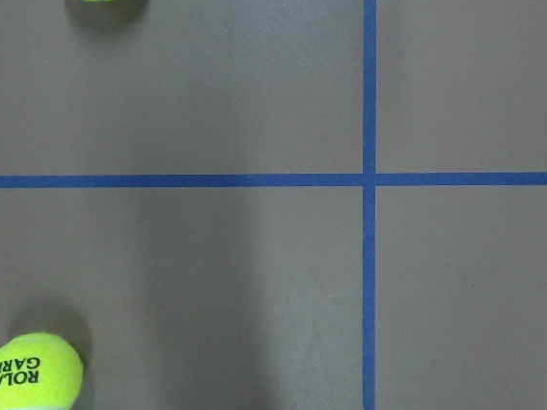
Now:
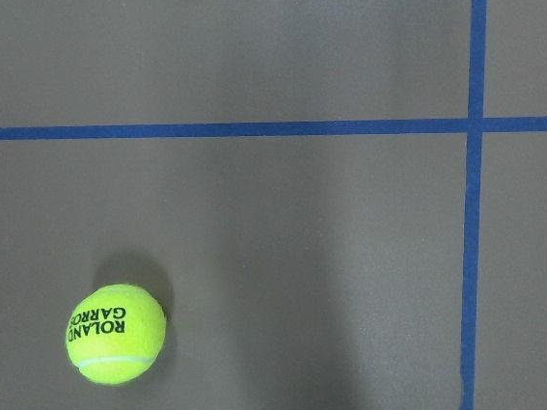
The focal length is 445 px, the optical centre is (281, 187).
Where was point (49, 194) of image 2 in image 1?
out of view
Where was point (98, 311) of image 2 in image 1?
[12, 361]
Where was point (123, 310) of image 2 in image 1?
[37, 359]
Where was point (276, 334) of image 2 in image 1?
[193, 375]
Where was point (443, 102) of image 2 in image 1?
[341, 159]
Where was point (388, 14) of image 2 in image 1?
[292, 81]
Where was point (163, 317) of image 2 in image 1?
[80, 365]
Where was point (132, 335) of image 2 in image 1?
[46, 384]
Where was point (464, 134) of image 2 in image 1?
[360, 187]
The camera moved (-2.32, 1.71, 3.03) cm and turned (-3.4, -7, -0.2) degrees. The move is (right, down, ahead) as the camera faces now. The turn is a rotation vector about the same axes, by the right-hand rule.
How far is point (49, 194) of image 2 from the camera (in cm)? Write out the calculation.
Match in image 1: out of view, so can't triangulate
Depth: about 36.5 cm
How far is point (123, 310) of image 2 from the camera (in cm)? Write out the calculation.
Match in image 1: (37, 359)
Lens distortion: small
With the camera's turn undone = (37, 359) rotated by (3.4, 7, 0.2) degrees = (107, 320)
Parallax in x = 107 - 123 = -16 px
Pixels from centre = 107 - 281 = -174 px
Depth = (focal length * move right - pixels from centre * move ahead) / parallax = (445 * (-2.32) - (-174) * 3.03) / (-16) = (-1032.4 - (-527.22)) / (-16) = -505.18 / (-16) = 31.6 cm
